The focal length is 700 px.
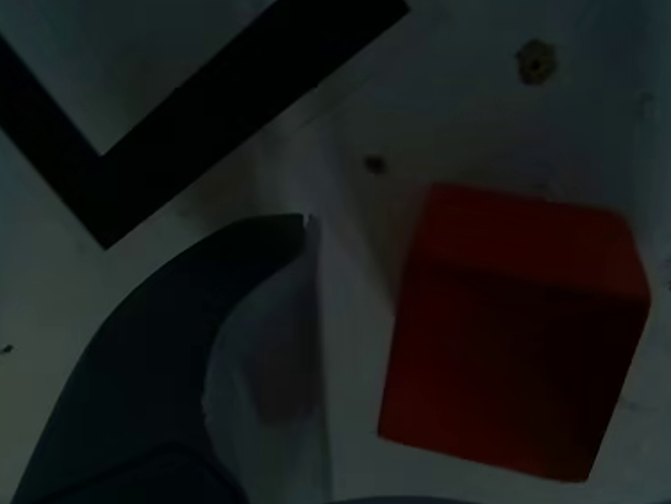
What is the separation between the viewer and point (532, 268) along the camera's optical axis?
0.366ft

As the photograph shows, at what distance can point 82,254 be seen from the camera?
0.591ft

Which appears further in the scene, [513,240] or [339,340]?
[339,340]

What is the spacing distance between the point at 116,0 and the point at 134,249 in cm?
5.9

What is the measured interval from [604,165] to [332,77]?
5.7cm

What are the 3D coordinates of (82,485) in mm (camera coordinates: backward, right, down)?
(-70, -26, 24)

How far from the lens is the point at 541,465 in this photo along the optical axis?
0.118 meters

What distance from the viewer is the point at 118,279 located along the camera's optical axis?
181 mm

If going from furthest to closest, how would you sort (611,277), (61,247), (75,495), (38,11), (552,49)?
(61,247)
(38,11)
(552,49)
(611,277)
(75,495)

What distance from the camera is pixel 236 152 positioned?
6.23 inches

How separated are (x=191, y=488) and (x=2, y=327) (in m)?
0.152

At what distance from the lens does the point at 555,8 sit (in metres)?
0.132

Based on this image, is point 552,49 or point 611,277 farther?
point 552,49

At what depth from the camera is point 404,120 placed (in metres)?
0.146

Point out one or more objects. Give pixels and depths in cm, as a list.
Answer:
- red cube (514,327): 11.1 cm

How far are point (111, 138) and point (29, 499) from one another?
0.110 meters

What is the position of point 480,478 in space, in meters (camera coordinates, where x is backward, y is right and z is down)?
(-0.179, 0.038, 0.059)

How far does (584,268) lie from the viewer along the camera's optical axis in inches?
4.48
